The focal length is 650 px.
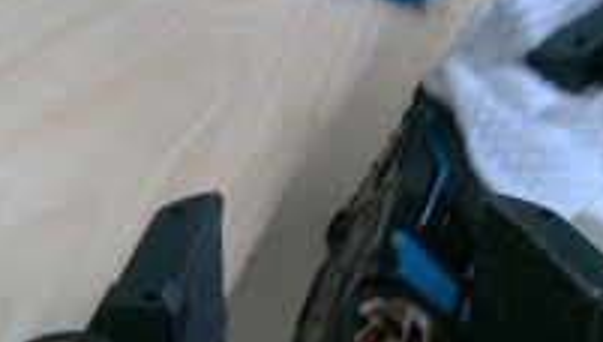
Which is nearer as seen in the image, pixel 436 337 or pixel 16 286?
pixel 436 337

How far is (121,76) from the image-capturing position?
22.8cm

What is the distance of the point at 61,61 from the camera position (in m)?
0.221

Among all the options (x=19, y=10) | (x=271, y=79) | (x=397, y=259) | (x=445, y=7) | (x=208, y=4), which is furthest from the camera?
(x=445, y=7)

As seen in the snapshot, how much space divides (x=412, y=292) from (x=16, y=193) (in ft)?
0.410

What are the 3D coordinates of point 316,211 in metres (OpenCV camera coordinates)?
(0.005, 0.014, 0.218)

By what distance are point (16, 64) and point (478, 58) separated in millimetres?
145

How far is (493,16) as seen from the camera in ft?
0.520

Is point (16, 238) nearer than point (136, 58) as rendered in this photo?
Yes

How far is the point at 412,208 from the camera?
118 millimetres

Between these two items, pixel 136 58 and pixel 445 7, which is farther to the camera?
pixel 445 7

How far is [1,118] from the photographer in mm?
192

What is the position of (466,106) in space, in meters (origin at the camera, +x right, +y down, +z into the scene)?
(0.037, -0.015, 0.150)

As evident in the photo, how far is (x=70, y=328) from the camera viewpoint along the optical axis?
154 millimetres

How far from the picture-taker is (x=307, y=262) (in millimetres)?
200

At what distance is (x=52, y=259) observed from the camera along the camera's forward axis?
0.543 ft

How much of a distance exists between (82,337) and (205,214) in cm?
3.2

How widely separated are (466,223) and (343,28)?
215 millimetres

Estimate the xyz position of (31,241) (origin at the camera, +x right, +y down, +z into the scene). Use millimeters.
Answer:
(-70, 18, 167)

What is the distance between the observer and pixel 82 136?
0.657ft

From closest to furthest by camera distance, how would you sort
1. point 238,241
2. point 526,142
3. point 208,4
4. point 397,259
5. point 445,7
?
point 397,259, point 526,142, point 238,241, point 208,4, point 445,7

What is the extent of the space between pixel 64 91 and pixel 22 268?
0.072m

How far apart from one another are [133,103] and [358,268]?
0.440 feet
